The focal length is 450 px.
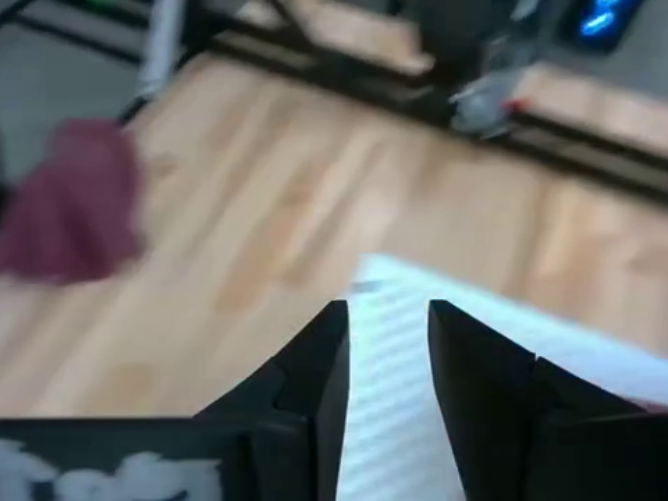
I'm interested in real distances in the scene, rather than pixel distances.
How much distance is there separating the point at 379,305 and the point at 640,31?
8.047 feet

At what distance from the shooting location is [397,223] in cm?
52.2

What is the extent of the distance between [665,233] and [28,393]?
0.701m

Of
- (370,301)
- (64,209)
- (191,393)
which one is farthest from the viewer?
(64,209)

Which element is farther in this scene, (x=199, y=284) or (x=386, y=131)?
(x=386, y=131)

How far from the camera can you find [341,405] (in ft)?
0.292

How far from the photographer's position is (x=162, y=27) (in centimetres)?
59.9

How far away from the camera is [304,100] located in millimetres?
620

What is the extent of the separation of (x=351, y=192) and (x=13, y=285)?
0.380 metres

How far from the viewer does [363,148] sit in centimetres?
57.7

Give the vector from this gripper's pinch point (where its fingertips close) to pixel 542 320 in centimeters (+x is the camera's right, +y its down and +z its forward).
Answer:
(12.7, 3.0, 19.3)

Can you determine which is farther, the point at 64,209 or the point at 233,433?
the point at 64,209

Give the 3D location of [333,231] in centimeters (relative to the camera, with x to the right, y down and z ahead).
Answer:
(0.0, -2.2, 51.8)

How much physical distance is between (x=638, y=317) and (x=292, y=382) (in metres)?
0.515

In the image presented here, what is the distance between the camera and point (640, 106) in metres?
0.609

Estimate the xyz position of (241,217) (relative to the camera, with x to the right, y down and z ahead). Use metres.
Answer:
(-0.106, -0.038, 0.530)

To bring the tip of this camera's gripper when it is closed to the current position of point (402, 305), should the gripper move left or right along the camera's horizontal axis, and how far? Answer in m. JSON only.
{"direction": "right", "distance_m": 0.032}

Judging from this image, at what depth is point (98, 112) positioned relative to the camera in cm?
172.6

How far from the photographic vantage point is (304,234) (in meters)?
0.517

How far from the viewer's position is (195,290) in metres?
0.487

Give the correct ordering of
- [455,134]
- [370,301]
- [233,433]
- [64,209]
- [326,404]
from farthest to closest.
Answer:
[455,134]
[64,209]
[370,301]
[326,404]
[233,433]

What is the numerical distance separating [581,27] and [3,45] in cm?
241.1

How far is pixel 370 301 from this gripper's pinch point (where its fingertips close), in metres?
0.203

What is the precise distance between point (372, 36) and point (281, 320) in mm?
466

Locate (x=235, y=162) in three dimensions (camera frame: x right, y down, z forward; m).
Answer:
(-0.121, -0.110, 0.569)

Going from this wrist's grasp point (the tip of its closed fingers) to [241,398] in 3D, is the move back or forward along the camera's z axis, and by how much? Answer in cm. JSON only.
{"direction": "back", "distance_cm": 4.5}

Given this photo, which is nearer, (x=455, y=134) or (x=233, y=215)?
(x=233, y=215)
